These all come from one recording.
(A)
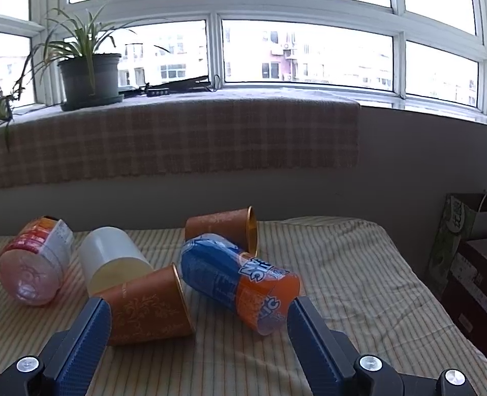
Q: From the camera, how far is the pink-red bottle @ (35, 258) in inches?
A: roughly 10.8 inches
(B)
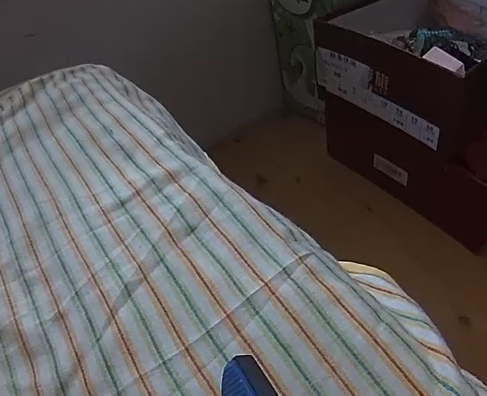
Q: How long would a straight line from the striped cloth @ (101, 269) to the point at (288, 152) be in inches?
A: roughly 19.0 inches
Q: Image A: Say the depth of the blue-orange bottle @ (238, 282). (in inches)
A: roughly 11.0 inches
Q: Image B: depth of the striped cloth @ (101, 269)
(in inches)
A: roughly 7.3 inches
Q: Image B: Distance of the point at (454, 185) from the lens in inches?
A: roughly 18.3 inches
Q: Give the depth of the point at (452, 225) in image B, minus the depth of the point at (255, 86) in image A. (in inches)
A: -29.3 inches
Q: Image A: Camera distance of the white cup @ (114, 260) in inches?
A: roughly 10.7 inches
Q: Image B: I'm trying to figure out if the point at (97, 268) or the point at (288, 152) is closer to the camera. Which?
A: the point at (97, 268)
